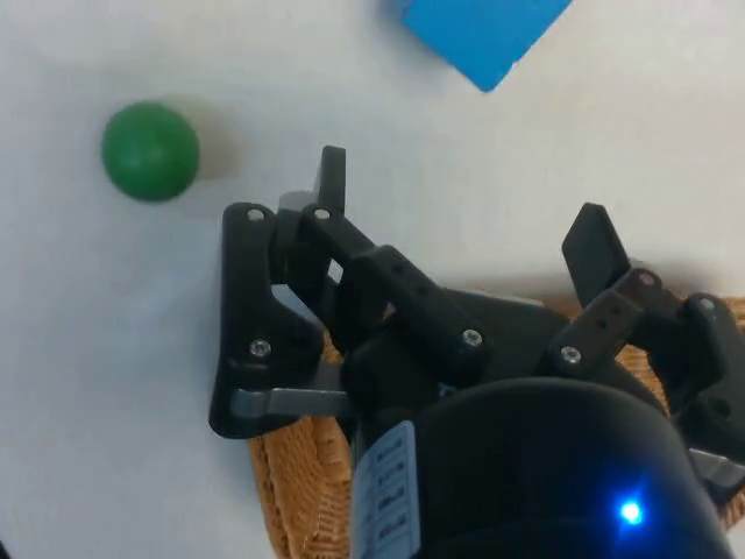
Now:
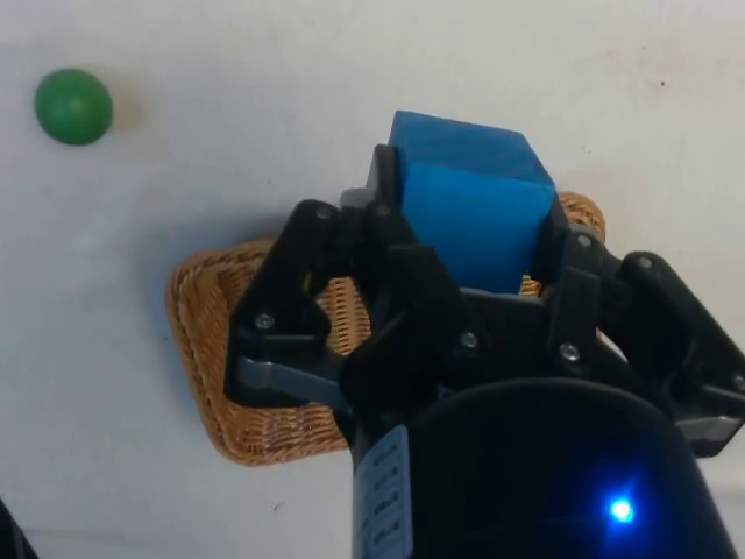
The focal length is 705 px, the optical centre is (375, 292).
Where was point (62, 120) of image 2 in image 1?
[132, 168]
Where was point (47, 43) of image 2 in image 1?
[119, 63]
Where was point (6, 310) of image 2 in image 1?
[39, 373]
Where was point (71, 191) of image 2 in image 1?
[132, 244]
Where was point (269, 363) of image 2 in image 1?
moved
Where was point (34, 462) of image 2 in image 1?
[57, 536]
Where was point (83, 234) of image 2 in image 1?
[141, 294]
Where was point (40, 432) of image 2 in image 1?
[67, 506]
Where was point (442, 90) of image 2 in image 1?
[614, 151]
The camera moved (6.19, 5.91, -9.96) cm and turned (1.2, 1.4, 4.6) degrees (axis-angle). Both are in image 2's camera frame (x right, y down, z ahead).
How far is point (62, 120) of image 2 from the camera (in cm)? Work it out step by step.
Match in image 1: (132, 168)
Lens distortion: small
Without the rotation = (132, 168) rotated by (-1.2, -1.4, -4.6) degrees = (105, 203)
Shift in y = 203 - 120 = 83 px
Pixels from centre = 203 - 292 = -89 px
Depth = (focal length · move down - pixels from centre · move ahead) / shift = (705 · 5.91 - (-89) · (-9.96)) / 83 = (4166.55 - 886.44) / 83 = 3280.11 / 83 = 39.5 cm
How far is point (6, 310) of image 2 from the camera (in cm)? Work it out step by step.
Match in image 1: (39, 373)
Lens distortion: small
Without the rotation = (39, 373) rotated by (-1.2, -1.4, -4.6) degrees = (25, 417)
Shift in y = 417 - 310 = 107 px
Pixels from centre = 417 - 292 = 125 px
Depth = (focal length · move down - pixels from centre · move ahead) / shift = (705 · 5.91 - 125 · (-9.96)) / 107 = (4166.55 - (-1245)) / 107 = 5411.55 / 107 = 50.6 cm
